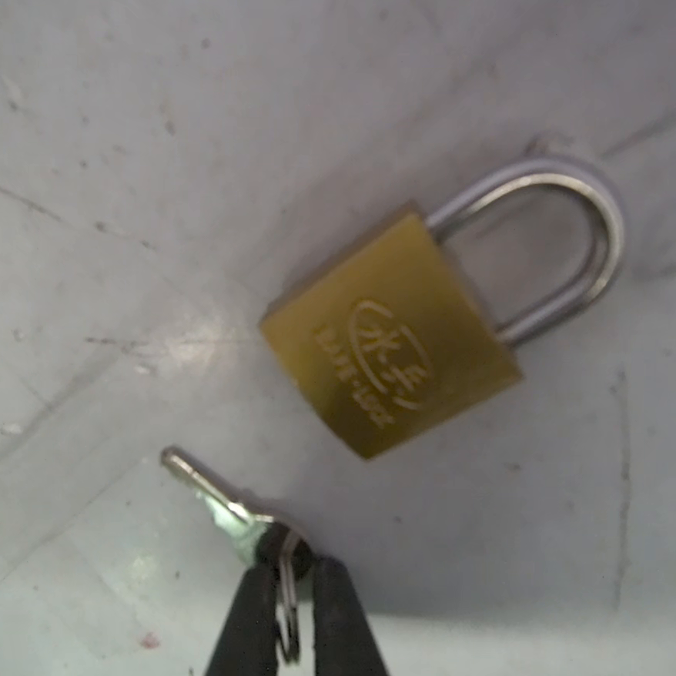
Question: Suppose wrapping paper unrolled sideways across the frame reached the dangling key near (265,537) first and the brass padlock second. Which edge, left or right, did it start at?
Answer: left

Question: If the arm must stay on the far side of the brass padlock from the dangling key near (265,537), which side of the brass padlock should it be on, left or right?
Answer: right

